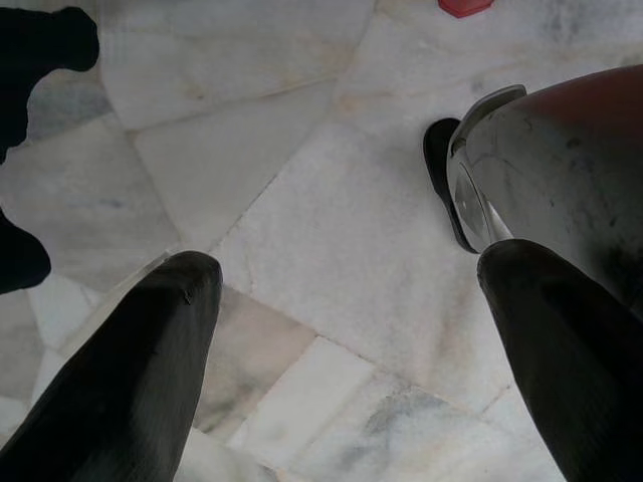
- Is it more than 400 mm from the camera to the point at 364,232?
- Yes.
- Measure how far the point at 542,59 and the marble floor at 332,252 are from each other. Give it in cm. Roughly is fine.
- Roughly 39 cm.
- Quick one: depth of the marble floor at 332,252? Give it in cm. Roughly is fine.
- Roughly 62 cm.
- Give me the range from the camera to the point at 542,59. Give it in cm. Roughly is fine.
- Roughly 53 cm.
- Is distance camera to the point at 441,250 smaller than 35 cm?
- No.
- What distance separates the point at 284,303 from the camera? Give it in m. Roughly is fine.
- Roughly 0.66 m.
